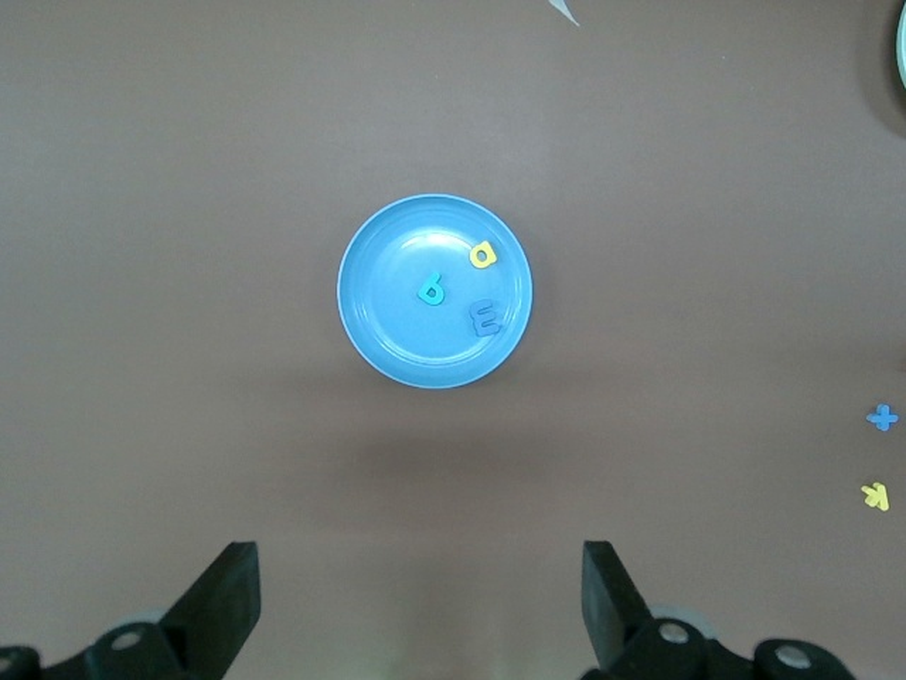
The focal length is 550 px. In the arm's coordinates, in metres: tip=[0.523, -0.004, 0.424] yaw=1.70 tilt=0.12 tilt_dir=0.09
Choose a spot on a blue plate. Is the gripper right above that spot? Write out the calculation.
Blue plate: at (435, 276)
Spot straight below the gripper: (449, 320)
Gap right in the image ≈ -0.014 m
Gap up in the image ≈ 0.046 m
Image right, in the arm's axes = (cos(yaw), sin(yaw)) = (cos(1.70), sin(1.70)) = (-0.129, 0.992)
Image up, in the arm's axes = (-sin(yaw), cos(yaw)) = (-0.992, -0.129)
Move = gap right × image right + gap up × image up = -0.014 × (-0.129, 0.992) + 0.046 × (-0.992, -0.129) = (-0.044, -0.020) m
Goal = tip + move = (0.523, -0.004) + (-0.044, -0.020) = (0.479, -0.024) m
Length of the move = √((-0.044)² + (-0.020)²) = 0.048 m
Lined up (within 0.02 m)? 0.048 ≥ 0.02, so no
